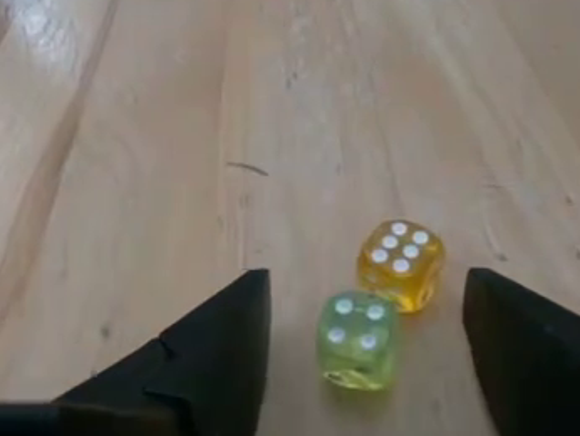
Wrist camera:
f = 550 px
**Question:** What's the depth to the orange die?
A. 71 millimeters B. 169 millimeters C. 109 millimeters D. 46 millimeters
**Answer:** C

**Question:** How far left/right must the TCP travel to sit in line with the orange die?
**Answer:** Right: 7 millimeters.

